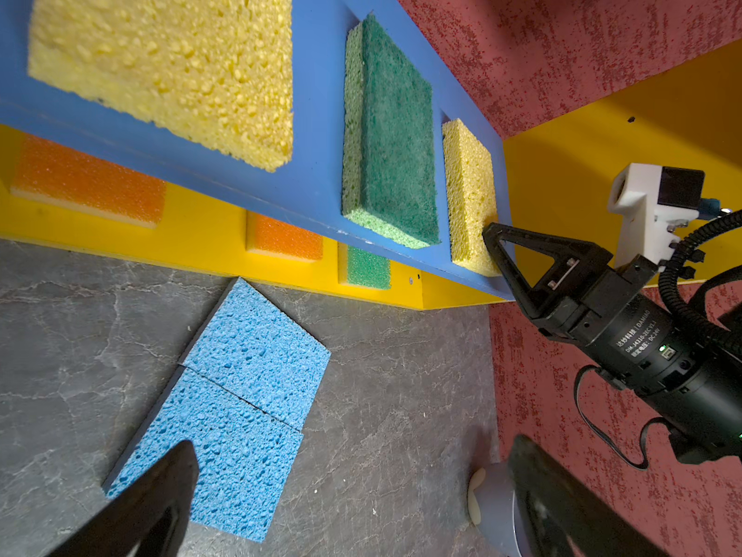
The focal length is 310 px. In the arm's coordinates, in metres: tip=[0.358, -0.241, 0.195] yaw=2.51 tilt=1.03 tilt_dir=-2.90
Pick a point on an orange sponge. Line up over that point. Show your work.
Orange sponge: at (88, 180)
Where the gripper would land: (158, 408)
Gap right in the picture ≈ -0.059 m
Gap up in the picture ≈ 0.122 m
Picture right, in the arm's axes = (cos(yaw), sin(yaw)) = (cos(2.51), sin(2.51)) = (-0.807, 0.590)
Picture up, in the arm's axes = (-sin(yaw), cos(yaw)) = (-0.590, -0.807)
Move = gap right × picture right + gap up × picture up = -0.059 × (-0.807, 0.590) + 0.122 × (-0.590, -0.807) = (-0.024, -0.133) m
Target = tip + move = (0.358, -0.241) + (-0.024, -0.133) = (0.334, -0.374) m
Distance to move = √((-0.024)² + (-0.133)²) = 0.135 m
Lined up before moving (within 0.02 m)? 0.135 ≥ 0.02, so no
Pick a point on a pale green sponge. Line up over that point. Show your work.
Pale green sponge: at (366, 268)
Where the gripper would land: (158, 408)
Gap right in the picture ≈ 0.185 m
Gap up in the picture ≈ 0.122 m
Picture right, in the arm's axes = (cos(yaw), sin(yaw)) = (cos(2.51), sin(2.51)) = (-0.807, 0.590)
Picture up, in the arm's axes = (-sin(yaw), cos(yaw)) = (-0.590, -0.807)
Move = gap right × picture right + gap up × picture up = 0.185 × (-0.807, 0.590) + 0.122 × (-0.590, -0.807) = (-0.221, 0.011) m
Target = tip + move = (0.358, -0.241) + (-0.221, 0.011) = (0.137, -0.230) m
Distance to move = √((-0.221)² + 0.011²) = 0.221 m
Lined up before moving (within 0.02 m)? 0.221 ≥ 0.02, so no
